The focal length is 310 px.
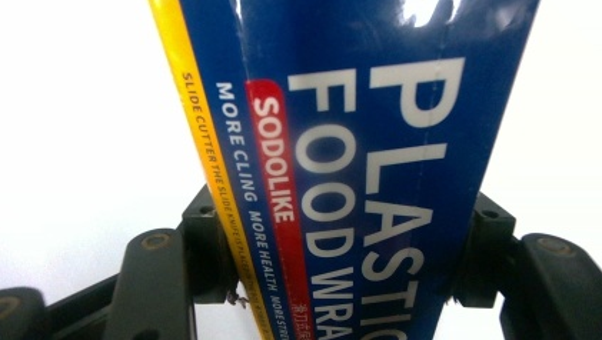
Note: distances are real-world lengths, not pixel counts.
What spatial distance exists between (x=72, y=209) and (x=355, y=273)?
19.4 centimetres

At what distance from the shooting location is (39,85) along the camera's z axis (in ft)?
0.58

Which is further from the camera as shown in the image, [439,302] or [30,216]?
[30,216]

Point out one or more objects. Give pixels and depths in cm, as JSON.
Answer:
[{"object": "box", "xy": [356, 176], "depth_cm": 5.9}]

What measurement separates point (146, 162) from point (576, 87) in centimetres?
30.1

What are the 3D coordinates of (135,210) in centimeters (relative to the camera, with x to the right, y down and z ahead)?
(-10.5, 2.6, 19.7)

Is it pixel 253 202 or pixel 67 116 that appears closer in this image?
pixel 253 202

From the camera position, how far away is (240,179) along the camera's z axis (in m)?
0.06

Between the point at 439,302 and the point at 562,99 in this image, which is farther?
the point at 562,99

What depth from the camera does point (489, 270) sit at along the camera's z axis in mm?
75

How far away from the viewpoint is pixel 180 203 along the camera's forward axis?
0.20 metres

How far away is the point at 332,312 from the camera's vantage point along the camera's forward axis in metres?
0.08

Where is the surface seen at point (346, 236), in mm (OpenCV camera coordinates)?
(10, 14, 67)

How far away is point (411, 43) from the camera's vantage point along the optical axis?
4.6cm

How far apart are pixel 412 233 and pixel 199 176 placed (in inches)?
6.22

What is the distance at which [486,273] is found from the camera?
7.5cm

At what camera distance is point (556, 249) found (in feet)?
0.21

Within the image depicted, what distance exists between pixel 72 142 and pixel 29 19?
6.9 centimetres
